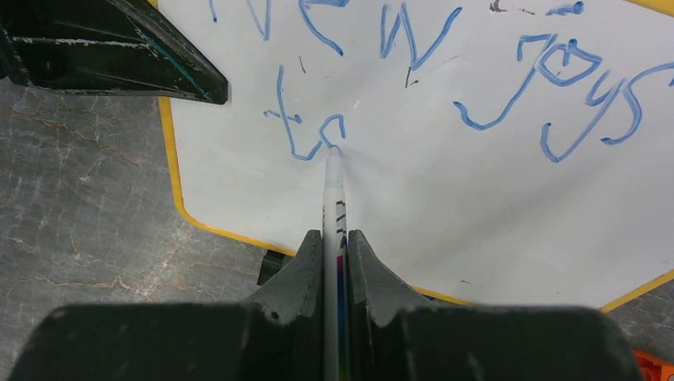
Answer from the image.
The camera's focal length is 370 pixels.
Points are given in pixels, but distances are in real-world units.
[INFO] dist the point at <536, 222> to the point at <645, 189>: 50 mm.
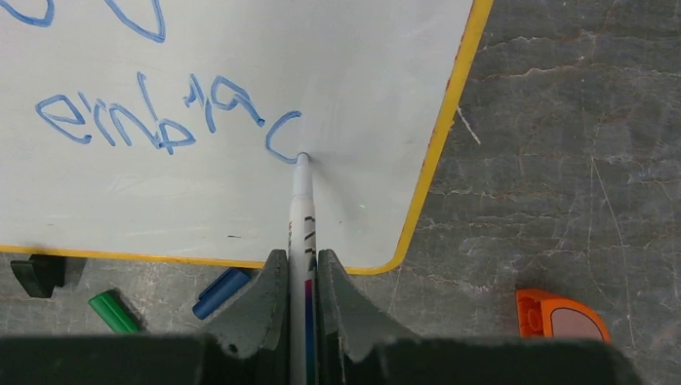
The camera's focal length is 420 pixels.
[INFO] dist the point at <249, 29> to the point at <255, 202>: 88 mm.
